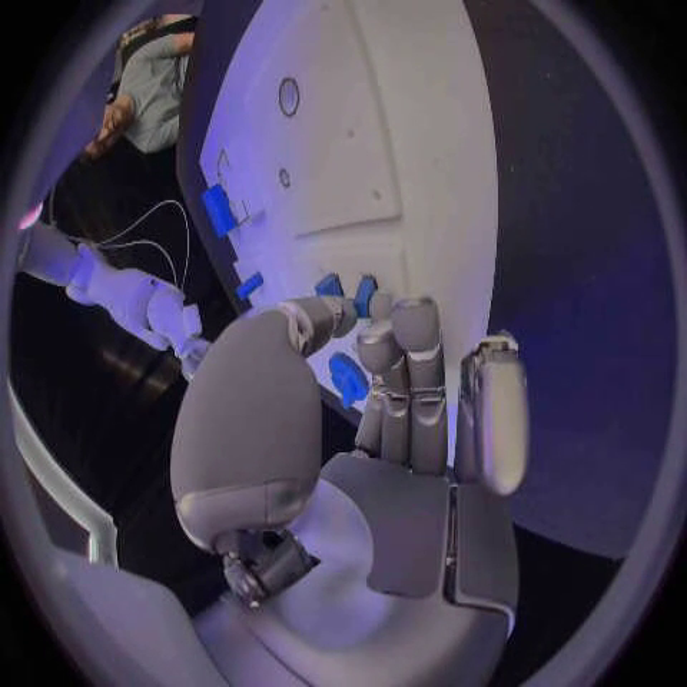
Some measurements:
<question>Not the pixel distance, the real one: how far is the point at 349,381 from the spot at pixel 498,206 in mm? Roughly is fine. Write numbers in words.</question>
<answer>one hundred ninety-four millimetres</answer>
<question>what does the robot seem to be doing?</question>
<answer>it seems to be picking up or placing a small blue part with its fingers.</answer>
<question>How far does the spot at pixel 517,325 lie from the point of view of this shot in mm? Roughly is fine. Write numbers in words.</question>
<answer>eighty-four millimetres</answer>
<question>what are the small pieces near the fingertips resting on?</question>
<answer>they're resting on a white surface.</answer>
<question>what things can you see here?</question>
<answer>robot hand, blue parts, white panel, another robot arm, a person</answer>
